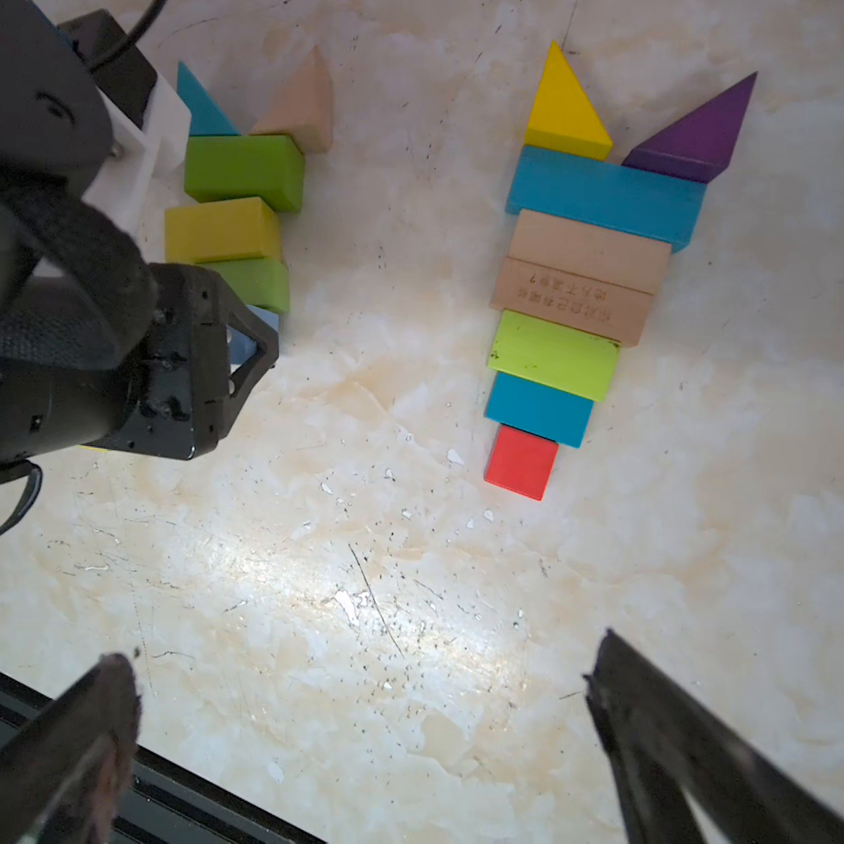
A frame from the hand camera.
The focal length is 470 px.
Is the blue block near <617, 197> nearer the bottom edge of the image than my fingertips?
No.
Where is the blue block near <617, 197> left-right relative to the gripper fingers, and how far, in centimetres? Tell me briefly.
Maybe 12.5 cm right.
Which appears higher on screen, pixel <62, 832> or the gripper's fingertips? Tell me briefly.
In the photo, the gripper's fingertips appear higher than pixel <62, 832>.
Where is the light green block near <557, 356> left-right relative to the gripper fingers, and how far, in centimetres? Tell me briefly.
Maybe 9.7 cm right.
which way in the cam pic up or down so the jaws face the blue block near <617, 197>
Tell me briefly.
Looks like up.
